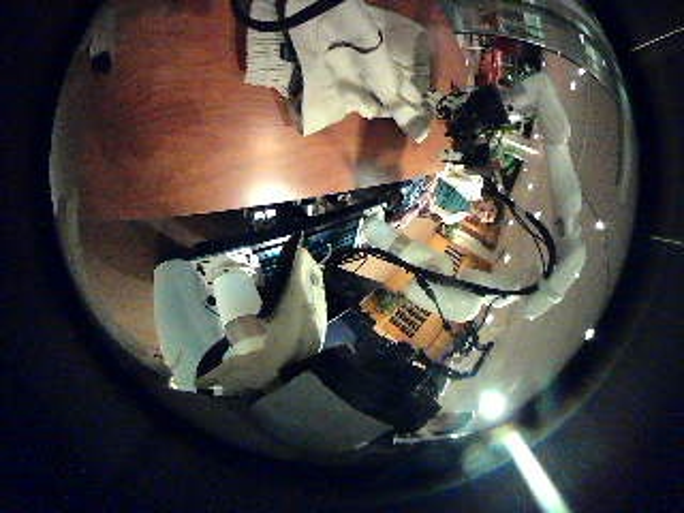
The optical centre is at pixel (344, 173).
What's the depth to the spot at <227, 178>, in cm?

18.0cm

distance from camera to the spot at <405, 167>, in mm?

478mm

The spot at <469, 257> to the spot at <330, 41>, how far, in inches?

273.1in

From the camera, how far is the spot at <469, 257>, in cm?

440.2cm

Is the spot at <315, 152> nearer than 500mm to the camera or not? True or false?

true

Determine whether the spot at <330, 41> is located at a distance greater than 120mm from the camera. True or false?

true

